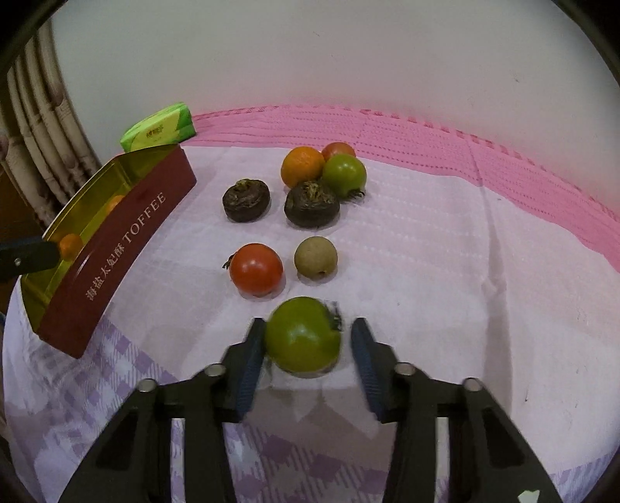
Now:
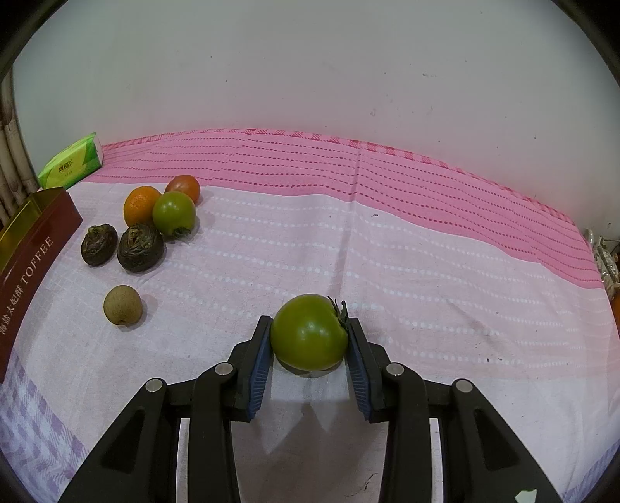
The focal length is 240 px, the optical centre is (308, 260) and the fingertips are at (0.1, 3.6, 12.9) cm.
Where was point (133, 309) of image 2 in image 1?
[333, 260]
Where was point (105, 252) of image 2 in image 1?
[259, 207]
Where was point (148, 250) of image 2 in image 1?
[330, 206]
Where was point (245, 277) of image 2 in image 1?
[427, 238]
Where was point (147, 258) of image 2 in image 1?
[324, 215]
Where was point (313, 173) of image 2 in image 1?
[441, 157]
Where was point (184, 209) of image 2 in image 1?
[359, 171]
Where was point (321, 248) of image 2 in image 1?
[477, 220]
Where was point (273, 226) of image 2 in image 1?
[431, 197]
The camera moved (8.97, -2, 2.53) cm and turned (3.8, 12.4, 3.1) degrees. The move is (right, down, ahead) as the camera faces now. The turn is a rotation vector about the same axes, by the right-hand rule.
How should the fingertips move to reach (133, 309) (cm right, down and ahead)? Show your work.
Same point in image 1: (333, 260)
Lens distortion: too large to triangulate
Depth by eye ≈ 11.3 cm
Right of the camera ≈ -10.5 cm
Down from the camera ≈ 2.9 cm
From the fingertips = (right, down, depth) − fingertips = (-10.5, 2.9, 11.3) − (0.1, 3.6, 12.9) = (-10.6, -0.7, -1.6) cm
Between the fingers? no
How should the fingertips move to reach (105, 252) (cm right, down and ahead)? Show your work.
Same point in image 1: (259, 207)
Lens distortion: too large to triangulate
Depth by eye ≈ 14.5 cm
Right of the camera ≈ -16.8 cm
Down from the camera ≈ -0.7 cm
From the fingertips = (right, down, depth) − fingertips = (-16.8, -0.7, 14.5) − (0.1, 3.6, 12.9) = (-16.9, -4.3, 1.6) cm
Between the fingers? no
